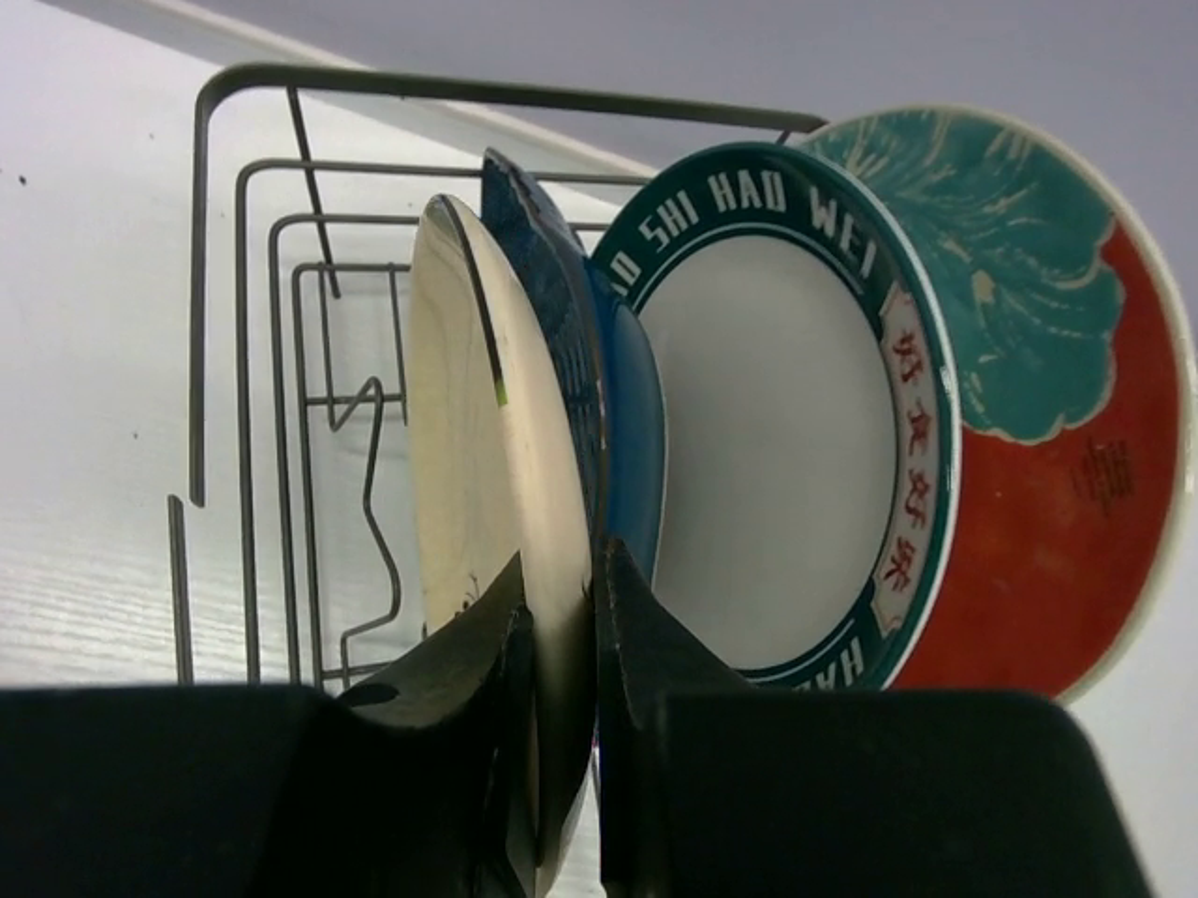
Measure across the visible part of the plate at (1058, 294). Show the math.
True span ≈ 16.2 cm
Edge pixels: (973, 108), (1076, 690)
Apparent span = sqrt((1076 - 973)^2 + (690 - 108)^2) = 591 px
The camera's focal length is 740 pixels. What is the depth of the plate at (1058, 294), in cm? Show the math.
Depth = focal length * true span / apparent span = 740 * 16.2 / 591 = 20.3 cm
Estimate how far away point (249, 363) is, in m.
0.317
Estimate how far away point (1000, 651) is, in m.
0.210
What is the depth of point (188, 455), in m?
0.299
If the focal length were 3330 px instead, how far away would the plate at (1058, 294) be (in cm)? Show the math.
Depth = focal length * true span / apparent span = 3330 * 16.2 / 591 = 91.3 cm
